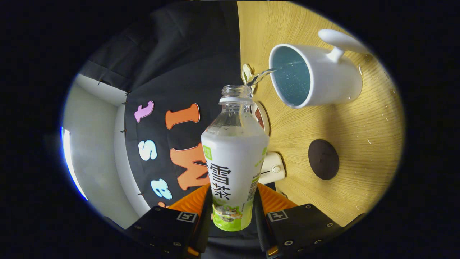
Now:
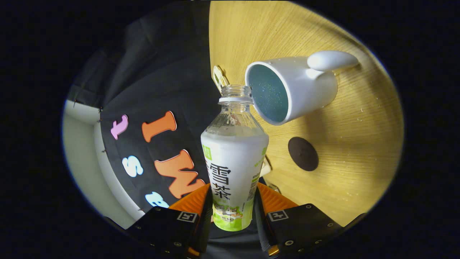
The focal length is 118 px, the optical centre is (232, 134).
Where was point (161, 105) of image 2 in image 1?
[188, 97]
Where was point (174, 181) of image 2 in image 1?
[185, 171]
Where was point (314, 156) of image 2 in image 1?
[336, 162]
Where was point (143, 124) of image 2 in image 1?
[168, 112]
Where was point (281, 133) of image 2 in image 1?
[303, 135]
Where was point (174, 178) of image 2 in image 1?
[185, 169]
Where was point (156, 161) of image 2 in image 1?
[172, 149]
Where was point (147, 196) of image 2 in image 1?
[153, 182]
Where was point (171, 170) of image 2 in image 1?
[185, 160]
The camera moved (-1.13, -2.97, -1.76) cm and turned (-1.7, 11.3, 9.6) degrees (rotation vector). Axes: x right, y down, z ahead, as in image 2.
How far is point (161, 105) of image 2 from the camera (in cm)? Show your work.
In image 1: (188, 97)
Lens distortion: too large to triangulate
Depth by eye ≈ 72.3 cm
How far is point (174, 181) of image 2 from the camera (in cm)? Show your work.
In image 1: (185, 171)
Lens distortion: too large to triangulate
Depth by eye ≈ 69.2 cm
